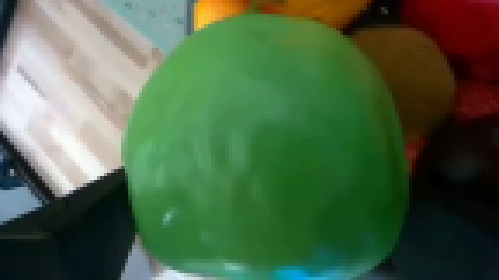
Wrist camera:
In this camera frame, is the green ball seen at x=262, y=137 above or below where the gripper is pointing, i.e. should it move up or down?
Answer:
Up
